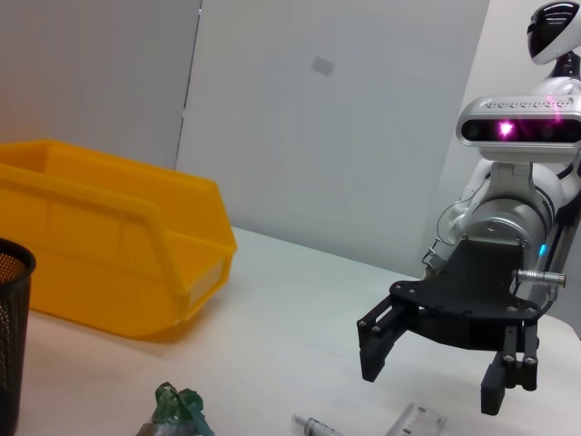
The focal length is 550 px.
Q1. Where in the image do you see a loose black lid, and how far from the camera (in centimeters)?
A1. I can't spot any loose black lid.

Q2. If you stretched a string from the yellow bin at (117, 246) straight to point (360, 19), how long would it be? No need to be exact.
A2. 52 centimetres

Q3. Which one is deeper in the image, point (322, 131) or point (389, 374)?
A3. point (322, 131)

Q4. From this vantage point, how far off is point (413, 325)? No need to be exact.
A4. 37 centimetres

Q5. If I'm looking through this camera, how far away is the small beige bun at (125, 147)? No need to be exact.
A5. I don't see a small beige bun.

